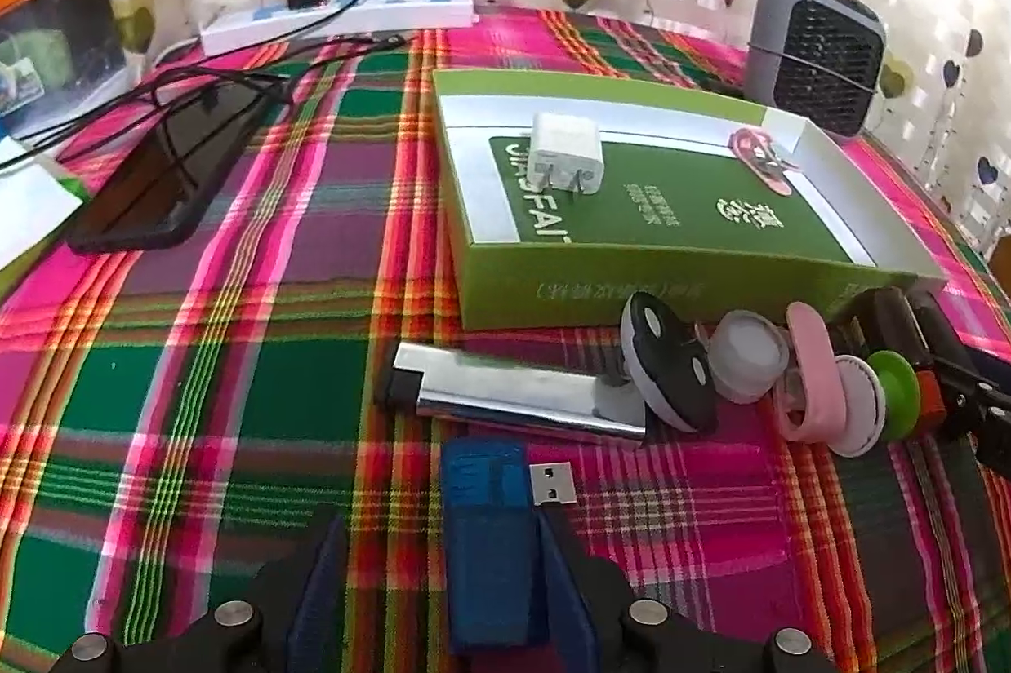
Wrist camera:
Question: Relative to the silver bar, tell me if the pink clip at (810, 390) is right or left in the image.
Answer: right

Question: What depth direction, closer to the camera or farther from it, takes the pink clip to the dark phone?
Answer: farther

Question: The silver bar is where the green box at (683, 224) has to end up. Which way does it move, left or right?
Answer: left

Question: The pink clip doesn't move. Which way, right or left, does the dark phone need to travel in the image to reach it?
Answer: right

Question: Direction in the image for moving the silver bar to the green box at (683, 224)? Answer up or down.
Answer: up

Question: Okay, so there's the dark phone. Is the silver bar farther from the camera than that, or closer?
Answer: closer

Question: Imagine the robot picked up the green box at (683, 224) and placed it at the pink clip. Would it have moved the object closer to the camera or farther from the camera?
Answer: closer

